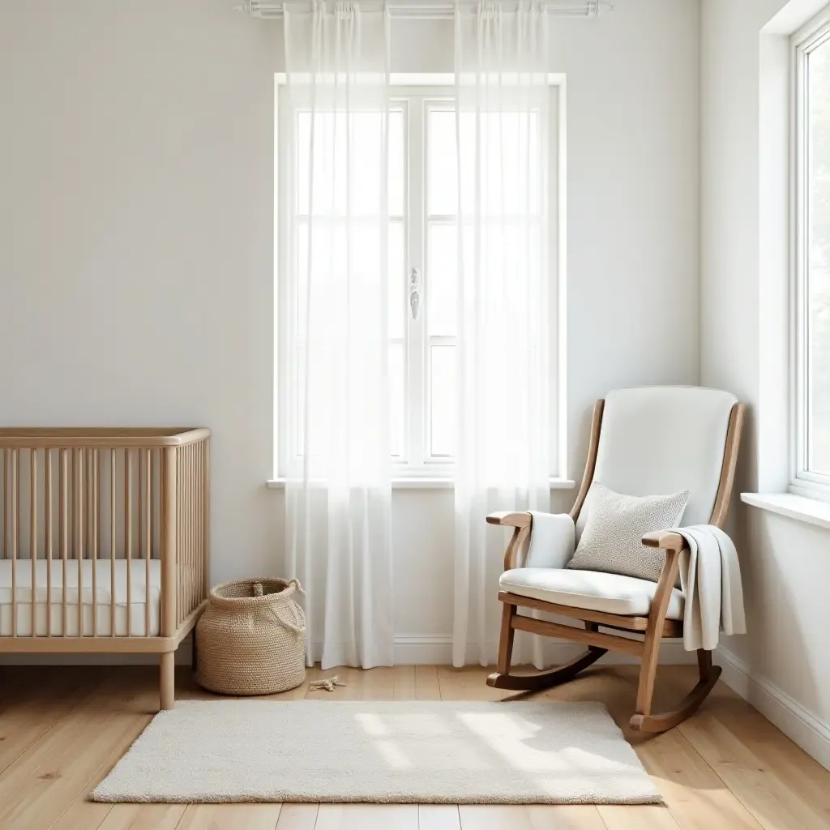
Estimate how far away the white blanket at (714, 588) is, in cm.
250.6
